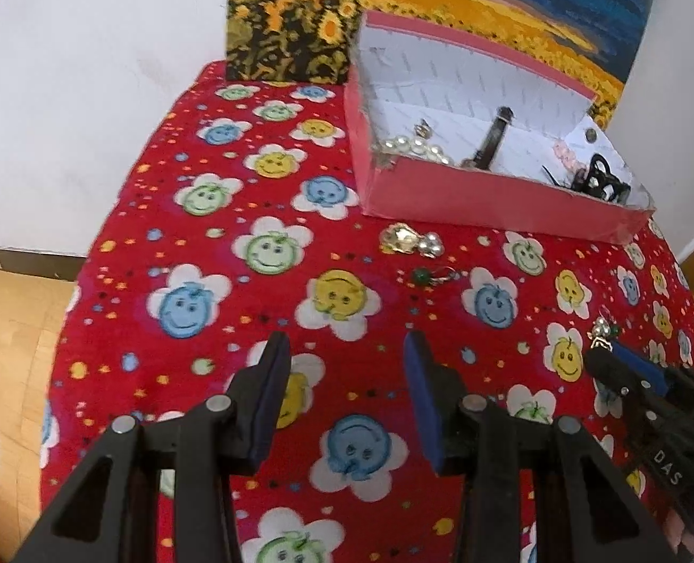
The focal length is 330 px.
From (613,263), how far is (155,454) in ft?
1.055

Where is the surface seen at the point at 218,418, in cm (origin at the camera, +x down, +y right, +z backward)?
(3.4, -3.2, -7.2)

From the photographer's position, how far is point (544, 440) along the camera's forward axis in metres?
0.067

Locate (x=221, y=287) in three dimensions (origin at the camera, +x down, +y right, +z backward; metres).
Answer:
(0.003, -0.061, -0.151)

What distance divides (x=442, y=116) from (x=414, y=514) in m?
0.316

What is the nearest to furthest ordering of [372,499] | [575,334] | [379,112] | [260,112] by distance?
1. [372,499]
2. [575,334]
3. [260,112]
4. [379,112]

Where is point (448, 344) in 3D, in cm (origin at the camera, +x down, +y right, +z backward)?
(3.2, 5.0, -15.6)

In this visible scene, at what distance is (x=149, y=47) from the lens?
0.263 meters

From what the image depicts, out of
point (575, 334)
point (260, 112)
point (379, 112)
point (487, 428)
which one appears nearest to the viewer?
point (487, 428)

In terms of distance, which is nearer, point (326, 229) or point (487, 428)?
point (487, 428)

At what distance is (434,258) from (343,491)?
131mm

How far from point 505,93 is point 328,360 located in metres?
0.312

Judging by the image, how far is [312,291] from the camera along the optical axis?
0.522 ft

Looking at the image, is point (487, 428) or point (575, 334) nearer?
point (487, 428)

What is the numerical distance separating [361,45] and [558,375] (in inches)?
11.35

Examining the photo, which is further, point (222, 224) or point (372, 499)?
point (222, 224)

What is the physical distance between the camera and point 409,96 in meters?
0.277

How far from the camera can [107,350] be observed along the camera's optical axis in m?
0.123

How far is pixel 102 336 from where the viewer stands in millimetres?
125

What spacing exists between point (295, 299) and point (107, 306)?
9.9 cm

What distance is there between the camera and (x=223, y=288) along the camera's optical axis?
0.495 feet

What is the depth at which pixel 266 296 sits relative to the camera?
15.3 cm

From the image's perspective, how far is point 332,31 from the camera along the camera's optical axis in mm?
244
